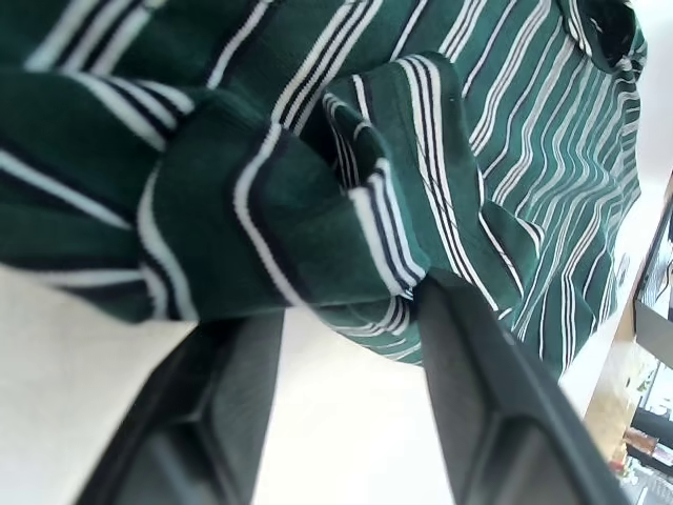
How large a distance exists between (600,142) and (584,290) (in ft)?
0.391

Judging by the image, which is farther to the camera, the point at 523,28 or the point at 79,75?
the point at 523,28

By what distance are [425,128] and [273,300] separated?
3.43 inches

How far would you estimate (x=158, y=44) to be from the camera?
0.074 meters

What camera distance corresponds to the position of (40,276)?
0.237 ft

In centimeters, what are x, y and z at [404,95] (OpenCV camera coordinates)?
(2.2, -5.7, 10.6)

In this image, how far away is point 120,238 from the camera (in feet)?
0.246

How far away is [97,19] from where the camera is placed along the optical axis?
0.228ft

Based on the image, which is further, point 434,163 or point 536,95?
point 536,95

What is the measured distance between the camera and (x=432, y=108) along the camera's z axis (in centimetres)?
11.5

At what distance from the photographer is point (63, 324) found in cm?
7.9

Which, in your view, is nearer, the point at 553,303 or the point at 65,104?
the point at 65,104

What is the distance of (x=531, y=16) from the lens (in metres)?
0.161

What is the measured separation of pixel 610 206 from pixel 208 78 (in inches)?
13.41

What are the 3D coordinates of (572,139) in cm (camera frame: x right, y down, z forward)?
(16.3, -8.8, 22.0)

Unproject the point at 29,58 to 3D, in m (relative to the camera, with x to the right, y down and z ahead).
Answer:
(-0.067, -0.045, 0.067)

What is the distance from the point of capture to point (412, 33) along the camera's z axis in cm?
11.0

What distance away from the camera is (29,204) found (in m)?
0.071

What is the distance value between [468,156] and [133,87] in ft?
0.389

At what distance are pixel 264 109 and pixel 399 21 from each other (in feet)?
0.196

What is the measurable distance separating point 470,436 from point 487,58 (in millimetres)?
157

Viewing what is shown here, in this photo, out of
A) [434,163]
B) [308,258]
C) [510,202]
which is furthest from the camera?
[510,202]

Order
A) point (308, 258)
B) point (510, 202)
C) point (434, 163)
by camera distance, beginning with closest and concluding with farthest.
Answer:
1. point (308, 258)
2. point (434, 163)
3. point (510, 202)
